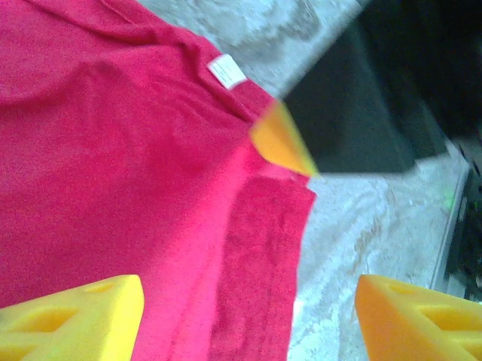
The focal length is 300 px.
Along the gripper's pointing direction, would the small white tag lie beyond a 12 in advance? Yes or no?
No.

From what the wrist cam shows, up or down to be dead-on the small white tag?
up

